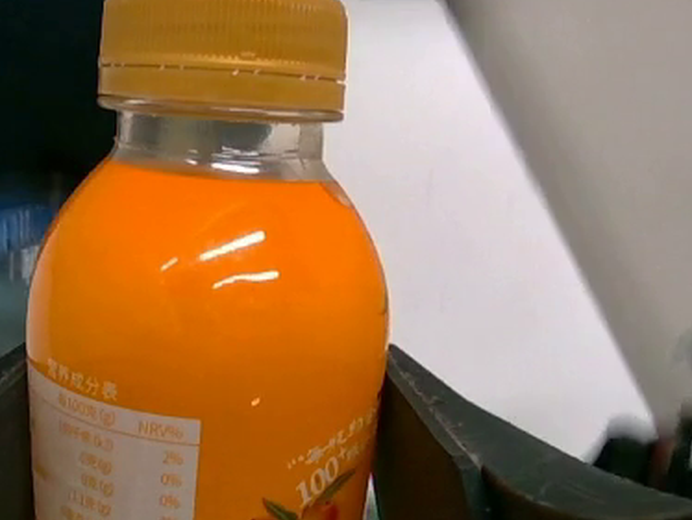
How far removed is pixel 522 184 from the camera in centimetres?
80.9

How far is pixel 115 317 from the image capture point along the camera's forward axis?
0.100m

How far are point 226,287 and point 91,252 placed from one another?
0.84 inches

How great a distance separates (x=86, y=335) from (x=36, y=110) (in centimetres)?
41.8

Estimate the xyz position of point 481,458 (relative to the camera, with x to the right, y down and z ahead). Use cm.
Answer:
(1.6, 2.3, 8.8)

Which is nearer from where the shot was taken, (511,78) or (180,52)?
(180,52)

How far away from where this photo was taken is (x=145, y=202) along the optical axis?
10.6cm

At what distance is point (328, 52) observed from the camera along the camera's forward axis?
0.113 m

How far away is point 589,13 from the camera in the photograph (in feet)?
2.655

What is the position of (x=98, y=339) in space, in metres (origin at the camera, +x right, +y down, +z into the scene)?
(-0.035, 0.011, 0.100)

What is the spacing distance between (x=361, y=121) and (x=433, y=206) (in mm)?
109

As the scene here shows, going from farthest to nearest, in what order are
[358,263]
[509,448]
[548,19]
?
[548,19], [358,263], [509,448]

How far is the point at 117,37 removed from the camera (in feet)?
0.359

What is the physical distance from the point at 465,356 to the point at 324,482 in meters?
0.577

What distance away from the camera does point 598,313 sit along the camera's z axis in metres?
0.794

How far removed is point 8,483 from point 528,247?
70.9 centimetres

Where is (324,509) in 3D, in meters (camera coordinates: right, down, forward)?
(-0.003, 0.039, 0.113)

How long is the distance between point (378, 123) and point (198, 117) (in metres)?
0.643

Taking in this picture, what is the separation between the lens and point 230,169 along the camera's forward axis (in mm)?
110

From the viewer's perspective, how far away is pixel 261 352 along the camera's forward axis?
102mm

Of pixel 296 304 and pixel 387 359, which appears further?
pixel 387 359

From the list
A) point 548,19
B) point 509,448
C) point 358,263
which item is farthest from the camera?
point 548,19
